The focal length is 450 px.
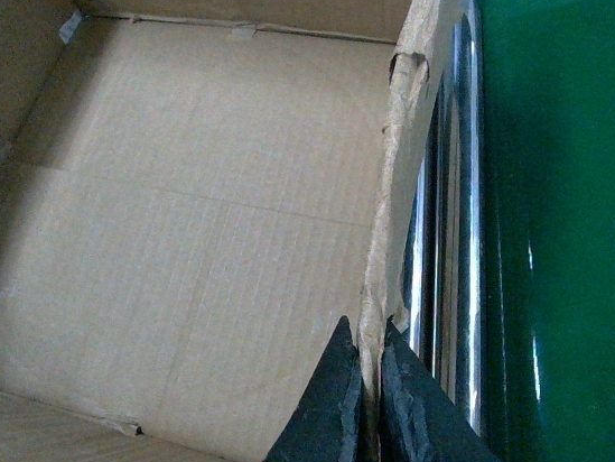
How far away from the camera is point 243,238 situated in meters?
0.294

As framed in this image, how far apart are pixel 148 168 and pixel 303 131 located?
11.4 centimetres

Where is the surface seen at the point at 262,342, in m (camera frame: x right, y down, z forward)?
(-0.026, 0.065, 0.264)

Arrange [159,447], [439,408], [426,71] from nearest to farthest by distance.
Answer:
[439,408]
[426,71]
[159,447]

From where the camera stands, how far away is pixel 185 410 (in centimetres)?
25.9

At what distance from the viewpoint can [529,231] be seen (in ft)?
0.990

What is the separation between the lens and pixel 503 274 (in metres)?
0.289

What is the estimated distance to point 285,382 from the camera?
251 millimetres

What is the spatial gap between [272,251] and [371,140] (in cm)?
10.1

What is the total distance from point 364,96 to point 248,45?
0.106 metres

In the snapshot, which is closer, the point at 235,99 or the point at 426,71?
the point at 426,71

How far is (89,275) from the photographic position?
303 millimetres

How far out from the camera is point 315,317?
0.866ft

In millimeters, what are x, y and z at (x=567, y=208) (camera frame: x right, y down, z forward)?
(183, -16, 307)

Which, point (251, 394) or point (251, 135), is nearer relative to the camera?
point (251, 394)

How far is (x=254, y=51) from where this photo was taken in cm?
34.9

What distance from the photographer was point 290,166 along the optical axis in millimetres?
309

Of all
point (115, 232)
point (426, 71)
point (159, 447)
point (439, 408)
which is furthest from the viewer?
point (115, 232)

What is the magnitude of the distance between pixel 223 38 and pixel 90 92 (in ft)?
0.376

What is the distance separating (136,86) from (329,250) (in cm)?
20.7

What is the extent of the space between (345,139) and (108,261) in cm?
18.1

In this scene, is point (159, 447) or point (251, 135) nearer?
point (159, 447)

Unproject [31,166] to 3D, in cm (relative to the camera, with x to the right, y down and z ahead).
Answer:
(-20.9, -4.9, 34.4)
